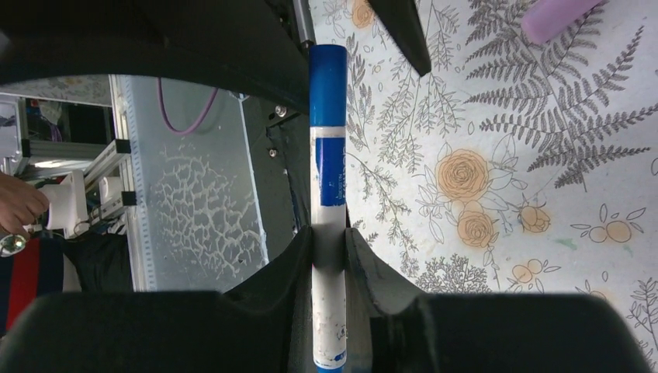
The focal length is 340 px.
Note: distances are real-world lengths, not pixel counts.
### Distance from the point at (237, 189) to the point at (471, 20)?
Approximately 32.0 cm

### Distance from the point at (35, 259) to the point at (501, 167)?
Approximately 100.9 cm

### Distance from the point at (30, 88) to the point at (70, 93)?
Approximately 16.2 cm

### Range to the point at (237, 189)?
Approximately 43.6 cm

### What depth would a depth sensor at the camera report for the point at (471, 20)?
Approximately 24.6 cm

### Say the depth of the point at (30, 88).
Approximately 169.4 cm

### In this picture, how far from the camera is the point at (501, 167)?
Approximately 23.7 cm

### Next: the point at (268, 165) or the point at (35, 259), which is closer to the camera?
The point at (268, 165)

